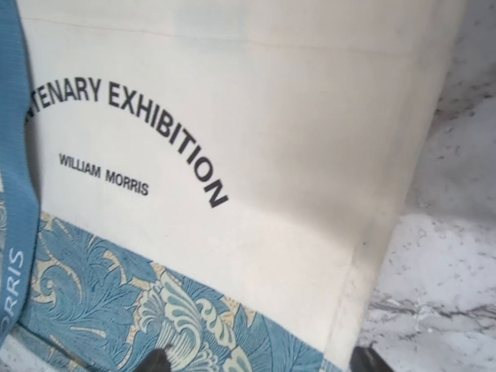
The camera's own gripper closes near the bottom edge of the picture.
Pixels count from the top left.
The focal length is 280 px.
Estimate the distance from the camera to the canvas bag @ 236,85. Report lengths in mm. A rough figure will do. Tell me briefly. Close to 131 mm.
For the gripper to line up with the canvas bag @ 236,85, what vertical move in the end effector's frame is needed (mm)? A rough figure will do. Tell me briefly. Target offset 76 mm up.
How far left or right should I steer the arm to line up with the canvas bag @ 236,85 (mm)? A rough figure will do. Tell me briefly. Looks like 9 mm to the left.
